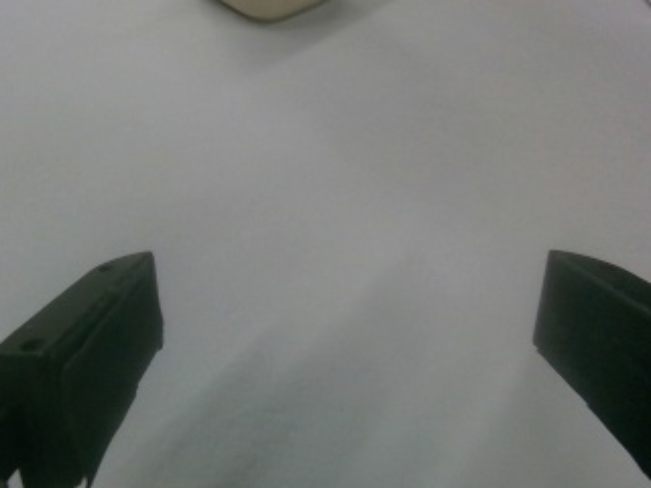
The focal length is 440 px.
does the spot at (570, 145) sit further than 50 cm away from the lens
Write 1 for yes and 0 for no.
0
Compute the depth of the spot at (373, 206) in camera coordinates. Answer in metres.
Around 0.179 m
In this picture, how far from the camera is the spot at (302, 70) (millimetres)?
Around 231 mm
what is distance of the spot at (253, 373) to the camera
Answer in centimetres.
Around 13.3 cm
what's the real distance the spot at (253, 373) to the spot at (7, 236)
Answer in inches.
Around 4.1 in
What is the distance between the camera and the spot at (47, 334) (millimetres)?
Around 62 mm
